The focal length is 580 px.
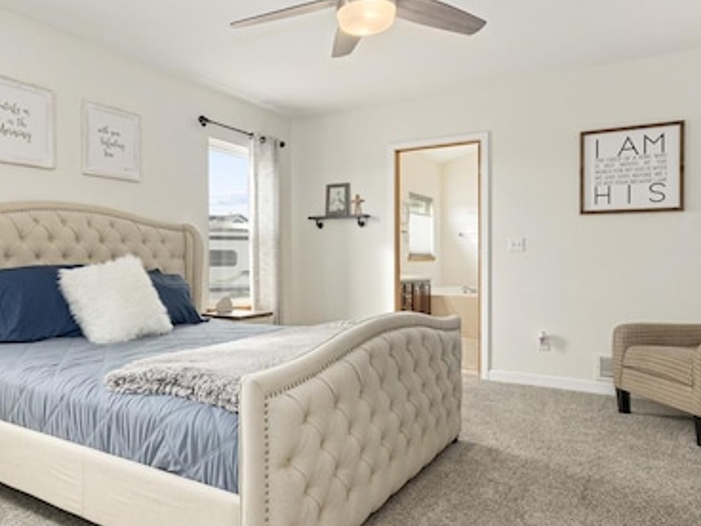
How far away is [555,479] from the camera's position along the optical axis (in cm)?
274

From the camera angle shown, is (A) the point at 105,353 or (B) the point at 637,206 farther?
(B) the point at 637,206

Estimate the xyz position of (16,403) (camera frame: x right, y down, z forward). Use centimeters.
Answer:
(-129, 54, 206)

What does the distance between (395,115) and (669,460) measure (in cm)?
334

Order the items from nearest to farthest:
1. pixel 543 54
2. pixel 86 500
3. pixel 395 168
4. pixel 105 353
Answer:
pixel 86 500 < pixel 105 353 < pixel 543 54 < pixel 395 168

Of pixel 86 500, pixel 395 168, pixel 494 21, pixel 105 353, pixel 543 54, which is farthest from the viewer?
pixel 395 168

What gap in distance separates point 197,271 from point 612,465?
284 centimetres

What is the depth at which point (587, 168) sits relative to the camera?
180 inches

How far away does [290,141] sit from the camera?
225 inches

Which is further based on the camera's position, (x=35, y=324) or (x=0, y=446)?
(x=35, y=324)

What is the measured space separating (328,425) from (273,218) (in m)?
3.64

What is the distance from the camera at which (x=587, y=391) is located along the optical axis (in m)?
4.55

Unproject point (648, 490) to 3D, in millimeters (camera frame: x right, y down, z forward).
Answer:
(1229, 960, 2669)

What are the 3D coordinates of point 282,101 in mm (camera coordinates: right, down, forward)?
(-627, -1447, 5132)

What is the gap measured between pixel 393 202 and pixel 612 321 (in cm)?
194

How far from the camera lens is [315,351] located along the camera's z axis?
186 cm

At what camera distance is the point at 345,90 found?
484cm

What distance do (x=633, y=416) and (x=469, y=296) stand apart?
2.34 m

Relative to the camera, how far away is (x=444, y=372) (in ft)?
9.75

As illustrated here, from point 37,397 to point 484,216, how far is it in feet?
12.3

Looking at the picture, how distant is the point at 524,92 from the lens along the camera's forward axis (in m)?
4.74

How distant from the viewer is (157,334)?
293 cm

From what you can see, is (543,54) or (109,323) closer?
(109,323)
